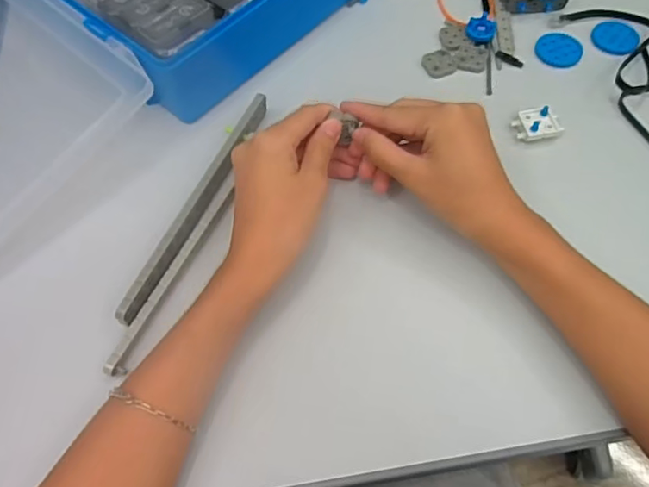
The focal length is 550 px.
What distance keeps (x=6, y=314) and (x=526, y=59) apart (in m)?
0.445

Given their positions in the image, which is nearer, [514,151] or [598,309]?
[598,309]

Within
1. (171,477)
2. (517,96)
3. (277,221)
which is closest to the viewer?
(171,477)

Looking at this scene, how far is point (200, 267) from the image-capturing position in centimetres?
39.0

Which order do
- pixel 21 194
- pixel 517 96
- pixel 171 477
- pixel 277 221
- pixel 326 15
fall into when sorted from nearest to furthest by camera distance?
1. pixel 171 477
2. pixel 277 221
3. pixel 21 194
4. pixel 517 96
5. pixel 326 15

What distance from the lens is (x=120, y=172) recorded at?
414 millimetres

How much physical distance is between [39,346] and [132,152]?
0.496ft

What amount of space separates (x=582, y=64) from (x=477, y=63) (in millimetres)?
87

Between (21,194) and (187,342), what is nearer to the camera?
(187,342)

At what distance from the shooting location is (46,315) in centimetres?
38.9

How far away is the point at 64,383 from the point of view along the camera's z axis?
38.8 centimetres

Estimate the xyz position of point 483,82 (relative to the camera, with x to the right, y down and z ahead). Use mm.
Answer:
(133, -134, 455)

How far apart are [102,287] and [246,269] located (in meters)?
0.146

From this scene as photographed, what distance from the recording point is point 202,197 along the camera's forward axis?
0.389 meters

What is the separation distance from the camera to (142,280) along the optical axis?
0.356 meters

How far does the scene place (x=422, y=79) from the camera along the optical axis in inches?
18.13

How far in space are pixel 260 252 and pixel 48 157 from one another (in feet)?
0.621

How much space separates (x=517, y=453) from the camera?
1.082 ft

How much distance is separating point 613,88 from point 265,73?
286 mm

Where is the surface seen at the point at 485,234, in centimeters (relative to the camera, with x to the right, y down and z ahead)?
(10.0, -0.6, 33.8)

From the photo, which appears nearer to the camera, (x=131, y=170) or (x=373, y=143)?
(x=373, y=143)

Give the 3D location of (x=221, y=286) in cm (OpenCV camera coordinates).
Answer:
(-6.0, 2.5, 32.8)

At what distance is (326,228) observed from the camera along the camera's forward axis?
394mm
